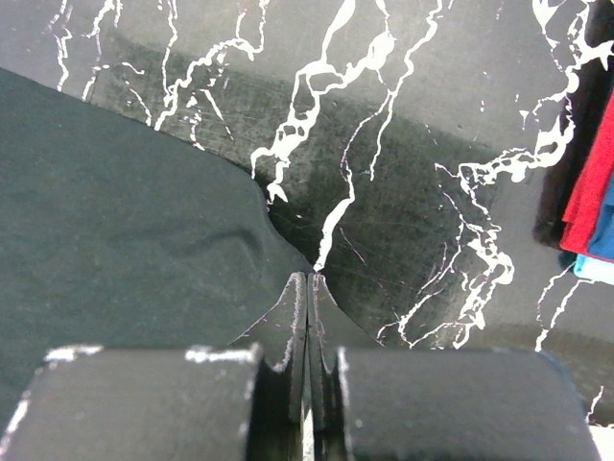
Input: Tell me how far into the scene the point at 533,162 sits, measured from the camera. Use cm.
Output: 20.2
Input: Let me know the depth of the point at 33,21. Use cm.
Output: 21.9
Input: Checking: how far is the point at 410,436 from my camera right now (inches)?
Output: 1.2
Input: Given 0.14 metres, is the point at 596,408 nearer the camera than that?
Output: no
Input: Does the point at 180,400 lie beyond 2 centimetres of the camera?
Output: yes
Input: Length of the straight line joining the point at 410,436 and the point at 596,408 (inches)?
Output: 9.9
